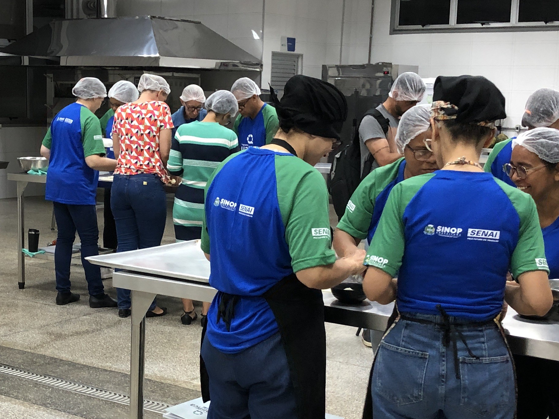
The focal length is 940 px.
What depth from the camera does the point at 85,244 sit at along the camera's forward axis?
21.2 feet

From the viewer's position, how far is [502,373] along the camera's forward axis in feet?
7.50

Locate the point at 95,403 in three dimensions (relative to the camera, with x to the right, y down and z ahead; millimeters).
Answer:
(-856, 905, 4293)

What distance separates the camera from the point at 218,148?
5684 millimetres

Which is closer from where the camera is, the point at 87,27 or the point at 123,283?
the point at 123,283

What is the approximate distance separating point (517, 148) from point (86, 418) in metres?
2.27

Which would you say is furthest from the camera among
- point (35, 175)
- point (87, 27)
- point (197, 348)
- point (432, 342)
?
point (87, 27)

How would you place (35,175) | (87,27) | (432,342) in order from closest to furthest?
(432,342) < (35,175) < (87,27)

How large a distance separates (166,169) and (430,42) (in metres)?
7.33

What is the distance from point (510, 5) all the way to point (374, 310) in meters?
10.2

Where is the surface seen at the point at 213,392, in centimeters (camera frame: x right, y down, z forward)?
(-18, 51, 259)

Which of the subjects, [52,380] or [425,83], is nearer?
[52,380]

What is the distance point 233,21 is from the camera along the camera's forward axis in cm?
1217

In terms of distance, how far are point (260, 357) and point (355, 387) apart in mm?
2413

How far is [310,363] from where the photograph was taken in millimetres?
2509

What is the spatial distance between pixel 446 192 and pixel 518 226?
189 mm

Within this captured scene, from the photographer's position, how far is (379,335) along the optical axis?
337 centimetres

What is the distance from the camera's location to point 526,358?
3018mm

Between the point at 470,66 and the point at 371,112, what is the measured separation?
23.5ft

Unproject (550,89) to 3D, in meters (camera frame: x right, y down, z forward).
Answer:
(1.08, -0.47, 3.92)

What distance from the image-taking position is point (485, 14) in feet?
40.3

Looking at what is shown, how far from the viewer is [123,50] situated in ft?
35.4

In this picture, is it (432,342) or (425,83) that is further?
(425,83)
